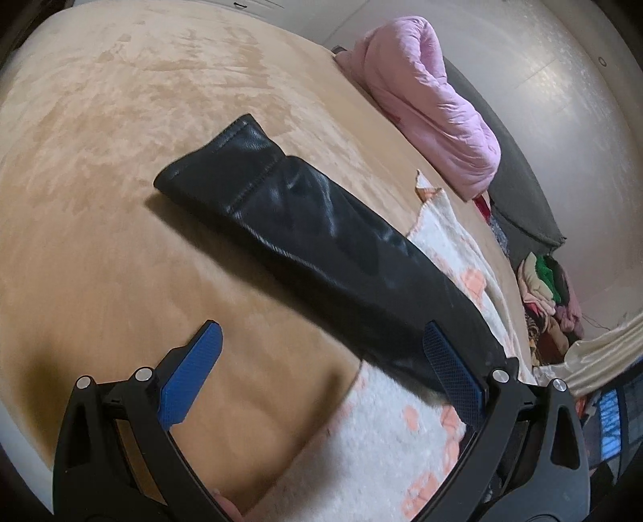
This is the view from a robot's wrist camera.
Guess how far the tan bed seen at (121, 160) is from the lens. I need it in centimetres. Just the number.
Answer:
10.9
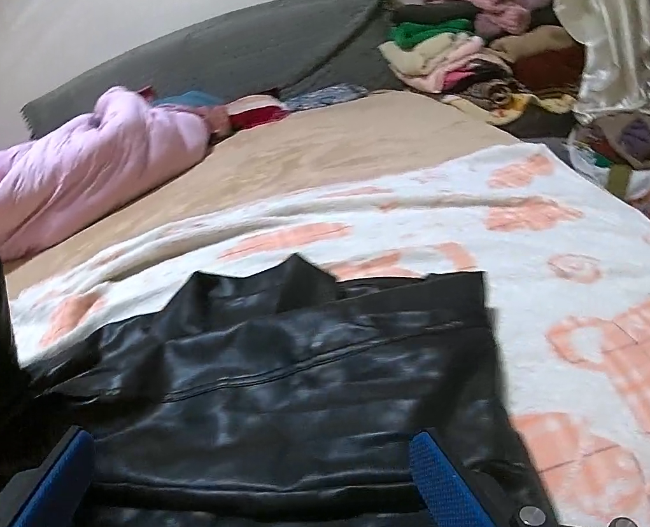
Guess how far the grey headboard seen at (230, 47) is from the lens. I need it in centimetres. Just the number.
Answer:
174.6
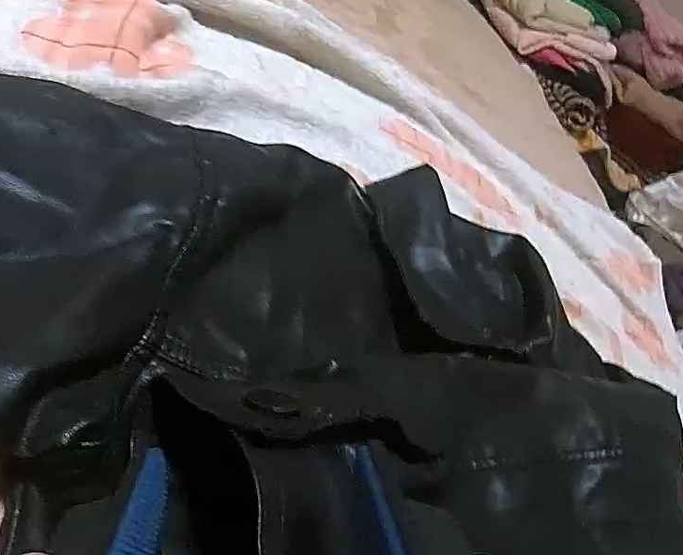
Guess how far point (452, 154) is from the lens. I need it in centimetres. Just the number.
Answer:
55.5
